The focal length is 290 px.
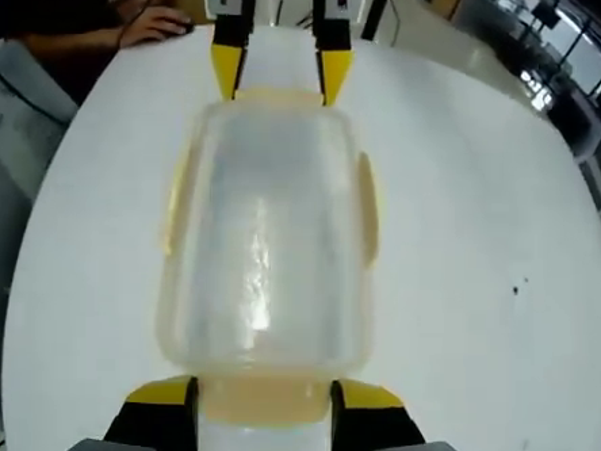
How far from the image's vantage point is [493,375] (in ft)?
0.758

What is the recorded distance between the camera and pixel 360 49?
46.0 centimetres

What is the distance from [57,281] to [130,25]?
459mm

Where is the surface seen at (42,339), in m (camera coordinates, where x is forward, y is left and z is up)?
(0.167, 0.234, -0.100)

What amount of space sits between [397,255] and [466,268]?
9.4cm

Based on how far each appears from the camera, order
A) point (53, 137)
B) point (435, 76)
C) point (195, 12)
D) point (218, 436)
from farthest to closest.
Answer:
1. point (195, 12)
2. point (435, 76)
3. point (53, 137)
4. point (218, 436)

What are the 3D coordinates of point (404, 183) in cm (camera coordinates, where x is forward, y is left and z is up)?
(31.4, -12.0, 5.0)

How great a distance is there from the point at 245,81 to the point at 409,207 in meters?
0.263

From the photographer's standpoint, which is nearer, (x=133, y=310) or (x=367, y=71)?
(x=133, y=310)

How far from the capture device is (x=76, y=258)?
20.9 cm

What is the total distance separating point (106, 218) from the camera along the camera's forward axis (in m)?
0.232

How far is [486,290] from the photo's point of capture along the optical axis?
274mm

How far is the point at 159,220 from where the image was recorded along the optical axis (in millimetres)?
242

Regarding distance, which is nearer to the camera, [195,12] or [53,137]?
[53,137]

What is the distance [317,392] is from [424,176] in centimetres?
29.1

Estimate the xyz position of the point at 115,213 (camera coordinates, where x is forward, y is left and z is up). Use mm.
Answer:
(237, 177, 16)

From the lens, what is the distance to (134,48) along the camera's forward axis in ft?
1.240

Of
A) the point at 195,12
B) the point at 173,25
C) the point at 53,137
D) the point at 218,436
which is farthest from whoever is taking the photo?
the point at 195,12

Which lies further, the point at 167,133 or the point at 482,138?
the point at 482,138

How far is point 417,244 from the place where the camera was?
280 millimetres

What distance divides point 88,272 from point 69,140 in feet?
0.650

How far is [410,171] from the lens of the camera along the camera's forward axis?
32.6 cm

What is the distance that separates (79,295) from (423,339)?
1.049 ft
